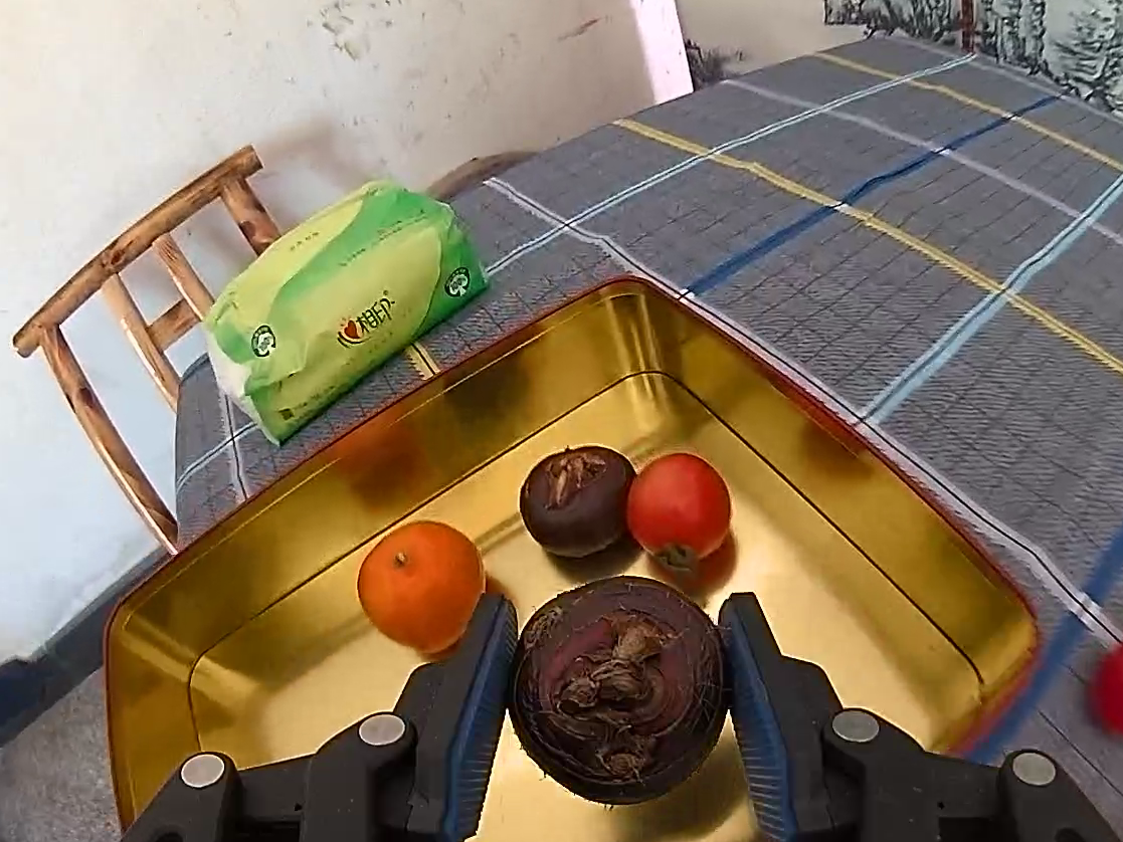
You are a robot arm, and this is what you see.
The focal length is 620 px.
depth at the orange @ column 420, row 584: 7 inches
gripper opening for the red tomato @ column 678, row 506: 1 inch
